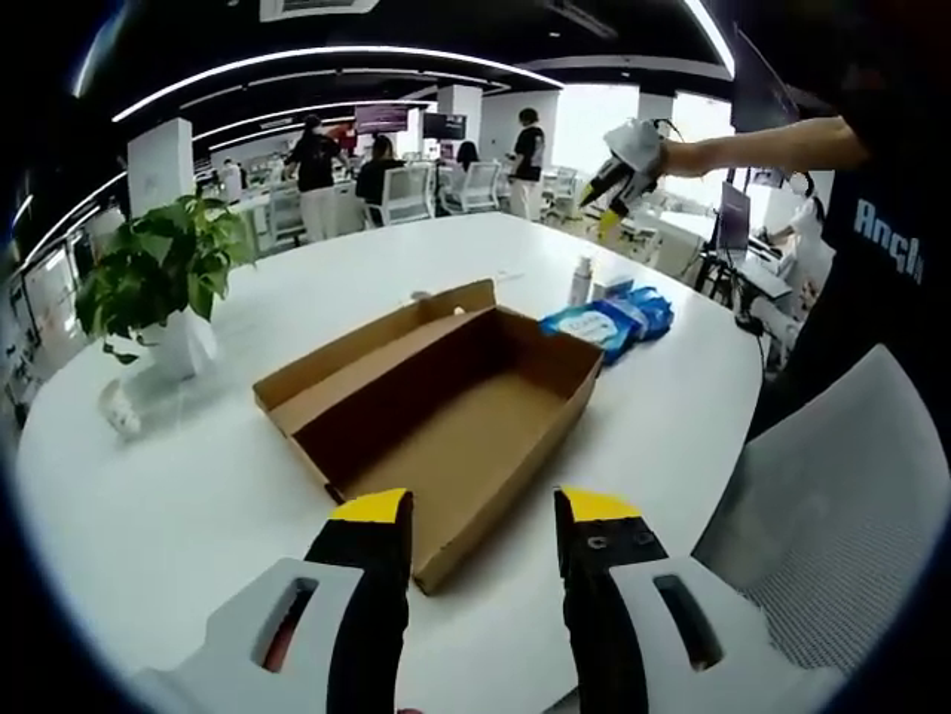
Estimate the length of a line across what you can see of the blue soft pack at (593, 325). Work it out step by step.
Real size ≈ 12.7 cm
Edges: (563, 309), (630, 346)
Size in the image = √((630 − 563)² + (346 − 309)²) = 77 px
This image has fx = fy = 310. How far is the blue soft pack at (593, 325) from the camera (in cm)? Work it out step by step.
Depth = focal length × real size / size in the image = 310 × 12.7 / 77 = 51.1 cm
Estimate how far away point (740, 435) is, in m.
0.344
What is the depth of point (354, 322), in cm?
52.0
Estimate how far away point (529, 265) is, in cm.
76.9
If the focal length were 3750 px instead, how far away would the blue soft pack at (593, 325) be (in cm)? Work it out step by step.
Depth = focal length × real size / size in the image = 3750 × 12.7 / 77 = 618.5 cm
